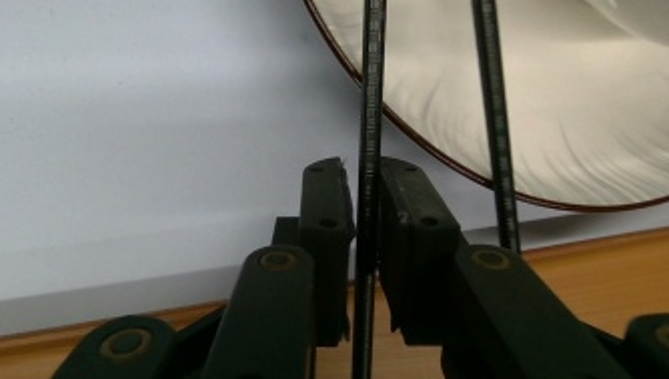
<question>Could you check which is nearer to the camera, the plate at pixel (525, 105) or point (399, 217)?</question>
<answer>Point (399, 217) is closest.</answer>
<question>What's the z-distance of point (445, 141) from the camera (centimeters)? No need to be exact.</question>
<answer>Around 12 centimeters.</answer>
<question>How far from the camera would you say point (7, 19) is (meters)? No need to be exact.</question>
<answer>0.11 meters from the camera.</answer>
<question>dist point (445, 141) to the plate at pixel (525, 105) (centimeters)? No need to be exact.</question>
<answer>Straight line: 4 centimeters.</answer>
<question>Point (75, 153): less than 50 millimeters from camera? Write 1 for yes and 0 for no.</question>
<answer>0</answer>
